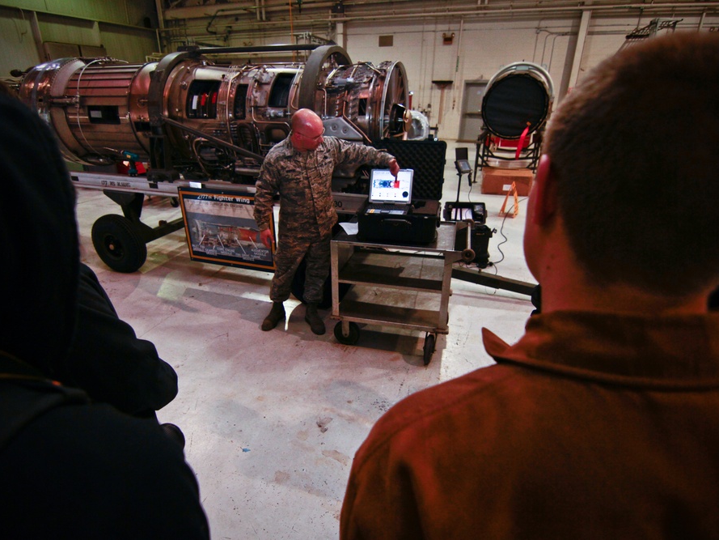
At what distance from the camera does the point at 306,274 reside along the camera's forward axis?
2.97 metres

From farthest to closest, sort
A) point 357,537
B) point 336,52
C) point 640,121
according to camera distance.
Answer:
point 336,52 → point 357,537 → point 640,121

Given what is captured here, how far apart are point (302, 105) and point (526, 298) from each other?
2601mm

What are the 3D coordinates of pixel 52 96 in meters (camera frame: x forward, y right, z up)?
(3.77, -3.13, 1.76)

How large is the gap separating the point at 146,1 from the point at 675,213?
1607 centimetres

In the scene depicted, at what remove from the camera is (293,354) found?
8.93 ft

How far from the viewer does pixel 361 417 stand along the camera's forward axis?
7.24 ft

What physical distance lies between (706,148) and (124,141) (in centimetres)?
455

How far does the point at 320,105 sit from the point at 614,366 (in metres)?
3.31

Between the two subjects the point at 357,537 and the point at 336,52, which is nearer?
the point at 357,537

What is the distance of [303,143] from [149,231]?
2.27 m

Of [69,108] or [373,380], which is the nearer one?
[373,380]

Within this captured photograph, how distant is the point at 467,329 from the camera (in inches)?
121

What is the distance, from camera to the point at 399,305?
3317 mm

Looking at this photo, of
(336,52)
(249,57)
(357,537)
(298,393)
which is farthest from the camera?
(249,57)

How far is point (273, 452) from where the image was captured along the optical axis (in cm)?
198

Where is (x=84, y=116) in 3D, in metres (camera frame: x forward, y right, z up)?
(3.76, -2.79, 1.55)

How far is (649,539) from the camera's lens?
1.42 ft

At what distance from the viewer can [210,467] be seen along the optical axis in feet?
6.24

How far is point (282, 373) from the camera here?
2.53m

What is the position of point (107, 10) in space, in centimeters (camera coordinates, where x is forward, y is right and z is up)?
(1059, -717, 738)

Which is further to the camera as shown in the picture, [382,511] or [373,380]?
[373,380]

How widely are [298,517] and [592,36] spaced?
41.0ft
